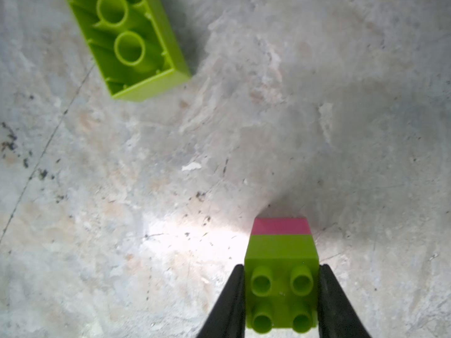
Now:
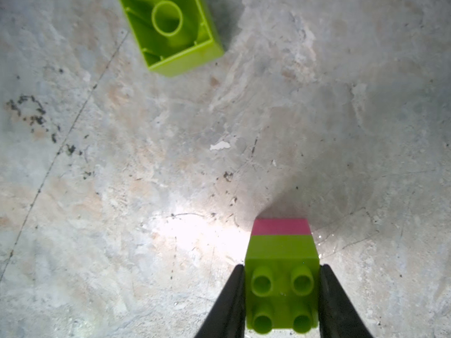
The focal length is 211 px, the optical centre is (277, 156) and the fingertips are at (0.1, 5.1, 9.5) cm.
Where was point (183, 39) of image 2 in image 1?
[148, 66]
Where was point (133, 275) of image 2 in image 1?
[108, 297]
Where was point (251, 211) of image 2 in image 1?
[225, 230]
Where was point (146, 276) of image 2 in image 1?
[122, 298]
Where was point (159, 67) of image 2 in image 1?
[123, 95]
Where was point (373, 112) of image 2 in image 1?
[341, 130]
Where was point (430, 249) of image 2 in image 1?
[403, 262]
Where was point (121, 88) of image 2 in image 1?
[91, 112]
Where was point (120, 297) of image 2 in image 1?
[95, 320]
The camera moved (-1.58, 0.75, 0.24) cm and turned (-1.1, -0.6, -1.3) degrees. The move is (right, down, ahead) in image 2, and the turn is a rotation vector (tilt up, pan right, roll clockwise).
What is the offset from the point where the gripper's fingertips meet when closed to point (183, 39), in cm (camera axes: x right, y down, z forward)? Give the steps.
Same point in image 1: (148, 66)
Lens distortion: small
Corrected for the turn = (148, 66) rotated by (1.1, 0.6, 1.3) degrees = (152, 59)
Shift in x = 152 − 183 = -31 px
Pixels from centre = 152 − 277 = -125 px
Depth = (focal length × move right − pixels from centre × move ahead) / shift = (211 × (-1.58) − (-125) × 0.24) / (-31) = (-333.38 − (-30)) / (-31) = -303.38 / (-31) = 9.8 cm
Right of the camera ≈ -4.4 cm
Down from the camera ≈ -5.1 cm
Offset = (right, down, depth) − fingertips = (-4.4, -5.1, 9.8) − (0.1, 5.1, 9.5) = (-4.5, -10.2, 0.3) cm
If I closed now, would that point be between the fingertips? no
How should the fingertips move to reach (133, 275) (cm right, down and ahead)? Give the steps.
Same point in image 1: (108, 297)
Lens distortion: small
Corrected for the turn = (108, 297) rotated by (1.1, 0.6, 1.3) degrees = (111, 286)
Shift in x = 111 − 133 = -22 px
Pixels from centre = 111 − 277 = -166 px
Depth = (focal length × move right − pixels from centre × move ahead) / shift = (211 × (-1.58) − (-166) × 0.24) / (-22) = (-333.38 − (-39.84)) / (-22) = -293.54 / (-22) = 13.3 cm
Right of the camera ≈ -9.2 cm
Down from the camera ≈ 7.0 cm
Offset = (right, down, depth) − fingertips = (-9.2, 7.0, 13.3) − (0.1, 5.1, 9.5) = (-9.3, 1.9, 3.8) cm
If I closed now, would that point be between the fingertips? no
